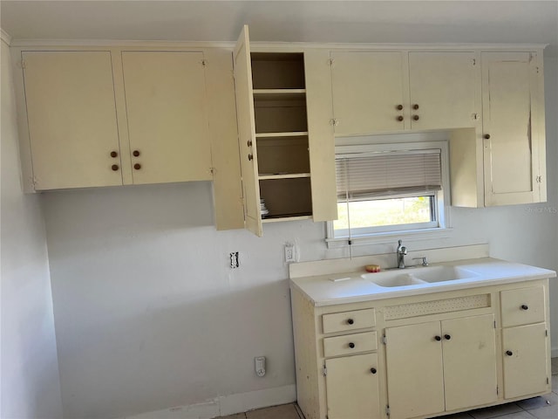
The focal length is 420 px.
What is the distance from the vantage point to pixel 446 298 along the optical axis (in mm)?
2455

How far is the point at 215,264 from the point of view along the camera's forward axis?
273 centimetres

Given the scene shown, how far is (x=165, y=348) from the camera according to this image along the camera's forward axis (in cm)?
267

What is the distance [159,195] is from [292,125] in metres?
0.98

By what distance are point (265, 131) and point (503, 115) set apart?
62.9 inches

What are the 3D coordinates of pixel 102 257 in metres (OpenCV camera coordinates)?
(-1.09, 0.29, 2.58)

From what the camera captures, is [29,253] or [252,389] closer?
[29,253]

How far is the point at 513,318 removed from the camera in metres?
2.56

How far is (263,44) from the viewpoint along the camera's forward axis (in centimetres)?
247

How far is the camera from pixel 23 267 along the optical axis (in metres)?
2.12

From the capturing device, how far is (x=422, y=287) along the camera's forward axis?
7.91 ft

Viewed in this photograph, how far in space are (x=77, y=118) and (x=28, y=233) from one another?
67 cm

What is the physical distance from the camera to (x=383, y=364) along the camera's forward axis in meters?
2.39

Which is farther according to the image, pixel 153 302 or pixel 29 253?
pixel 153 302

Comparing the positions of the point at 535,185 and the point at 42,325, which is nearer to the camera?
the point at 42,325

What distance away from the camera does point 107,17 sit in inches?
78.1

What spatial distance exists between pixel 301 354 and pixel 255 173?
1.28m

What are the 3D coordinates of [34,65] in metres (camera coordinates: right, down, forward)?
(-1.30, -0.77, 2.22)

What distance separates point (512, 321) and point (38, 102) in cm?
301

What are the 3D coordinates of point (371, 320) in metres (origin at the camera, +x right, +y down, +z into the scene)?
(0.52, 0.63, 2.36)

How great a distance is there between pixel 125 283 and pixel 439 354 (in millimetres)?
1947
